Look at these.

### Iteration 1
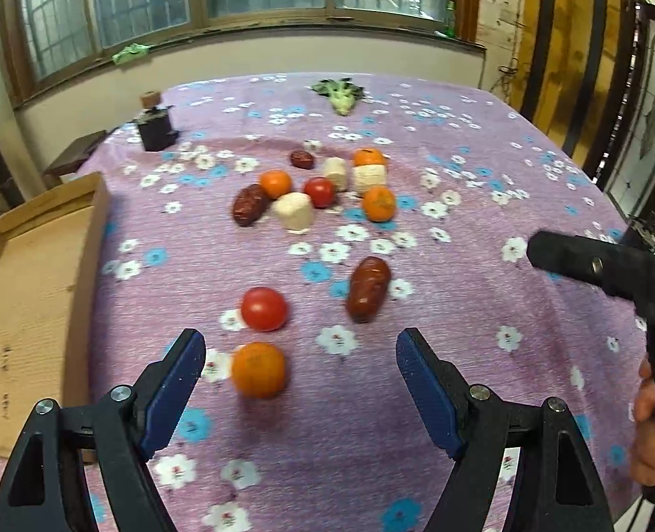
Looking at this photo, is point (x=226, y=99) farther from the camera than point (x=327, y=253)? yes

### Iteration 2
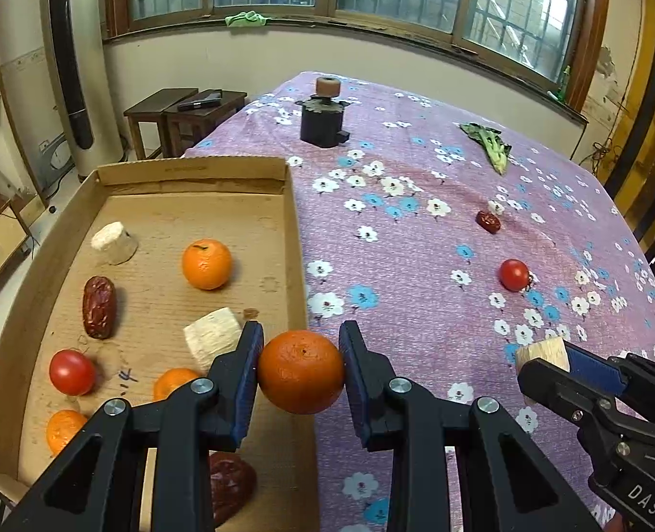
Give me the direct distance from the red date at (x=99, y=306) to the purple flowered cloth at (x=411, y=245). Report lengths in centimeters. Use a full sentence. A straight line from the red date at (x=99, y=306) to the purple flowered cloth at (x=411, y=245) would be 26.4 centimetres long.

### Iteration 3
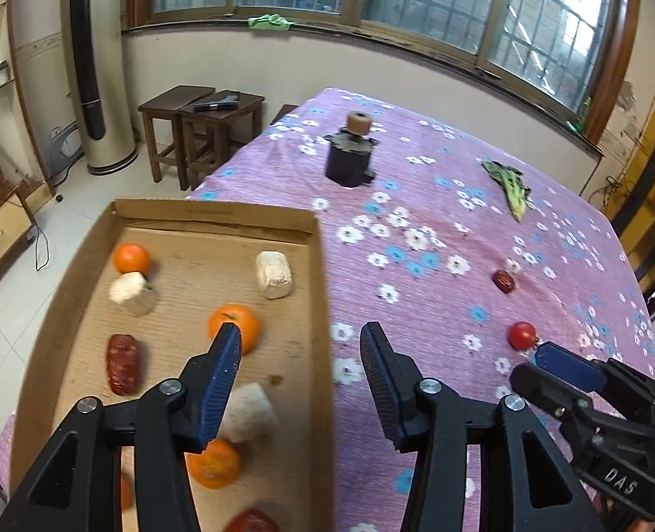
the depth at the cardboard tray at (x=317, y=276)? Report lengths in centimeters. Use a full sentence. From the lens, the cardboard tray at (x=317, y=276) is about 23.6 centimetres away.
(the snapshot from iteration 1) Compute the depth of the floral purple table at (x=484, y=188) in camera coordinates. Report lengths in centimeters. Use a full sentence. The camera is separated from the floral purple table at (x=484, y=188) by 31.2 centimetres.
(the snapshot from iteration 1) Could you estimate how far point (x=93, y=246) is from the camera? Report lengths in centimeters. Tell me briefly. Point (x=93, y=246) is at a depth of 20.4 centimetres.
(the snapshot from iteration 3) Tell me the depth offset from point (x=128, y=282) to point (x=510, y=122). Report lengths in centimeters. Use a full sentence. From the viewpoint, point (x=510, y=122) is farther than point (x=128, y=282) by approximately 86.2 centimetres.
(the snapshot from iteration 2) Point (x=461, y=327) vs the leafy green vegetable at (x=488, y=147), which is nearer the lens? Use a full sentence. Looking at point (x=461, y=327) and the leafy green vegetable at (x=488, y=147), what sits nearer the lens is point (x=461, y=327).
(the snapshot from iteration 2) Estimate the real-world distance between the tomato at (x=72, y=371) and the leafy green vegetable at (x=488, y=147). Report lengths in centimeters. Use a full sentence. The leafy green vegetable at (x=488, y=147) lies at a distance from the tomato at (x=72, y=371) of about 61.6 centimetres.
